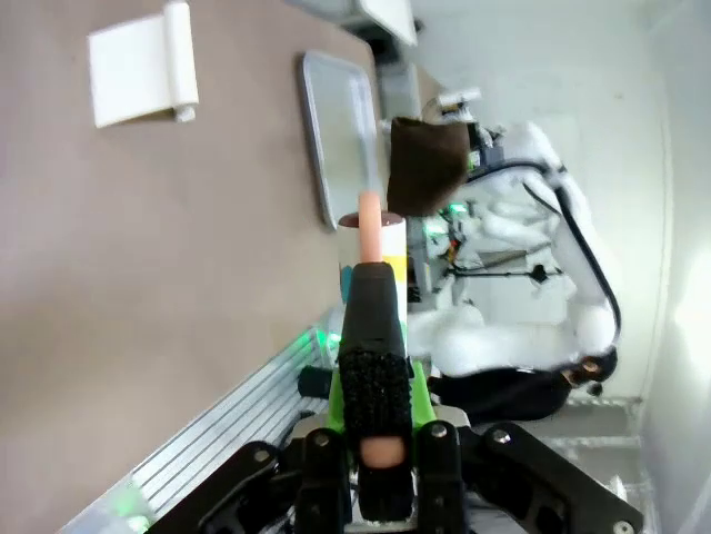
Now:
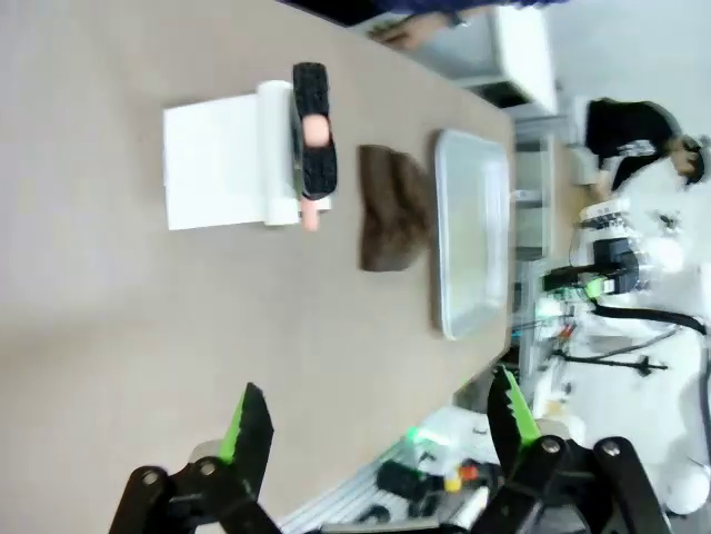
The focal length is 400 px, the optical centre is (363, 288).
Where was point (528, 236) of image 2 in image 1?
hidden
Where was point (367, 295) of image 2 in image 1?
[257, 186]
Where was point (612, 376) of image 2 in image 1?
[510, 287]
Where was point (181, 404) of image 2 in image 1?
[116, 275]
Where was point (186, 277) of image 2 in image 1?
[110, 165]
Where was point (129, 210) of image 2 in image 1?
[65, 113]
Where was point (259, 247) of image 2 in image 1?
[165, 142]
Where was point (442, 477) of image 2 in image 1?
hidden
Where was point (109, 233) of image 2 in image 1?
[51, 130]
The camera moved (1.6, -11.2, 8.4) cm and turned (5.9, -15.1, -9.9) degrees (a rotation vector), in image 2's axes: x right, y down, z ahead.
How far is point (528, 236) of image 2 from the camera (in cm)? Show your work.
Same point in image 1: hidden, so can't triangulate
Depth by eye: about 281.9 cm
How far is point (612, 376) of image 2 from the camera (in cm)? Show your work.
Same point in image 1: (510, 287)
Lens distortion: too large to triangulate
Depth by eye: about 319.8 cm
